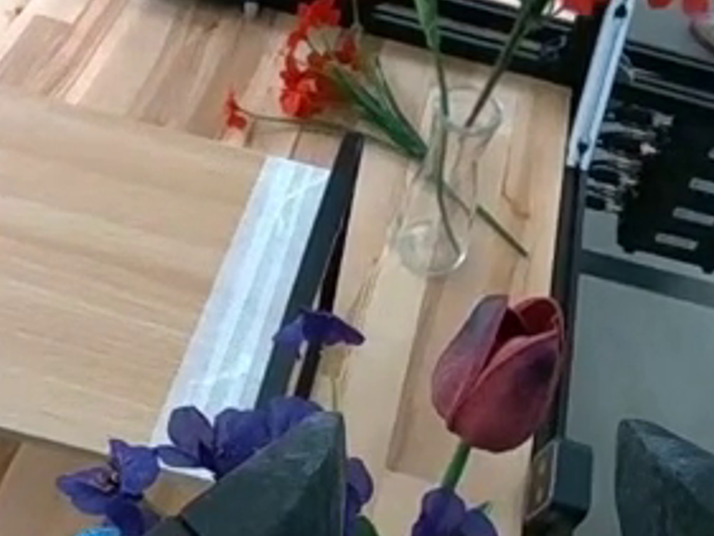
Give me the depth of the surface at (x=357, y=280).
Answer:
61.9 cm.
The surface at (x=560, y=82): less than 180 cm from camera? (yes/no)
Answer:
Yes.
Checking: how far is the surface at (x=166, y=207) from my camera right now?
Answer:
44.6 cm.
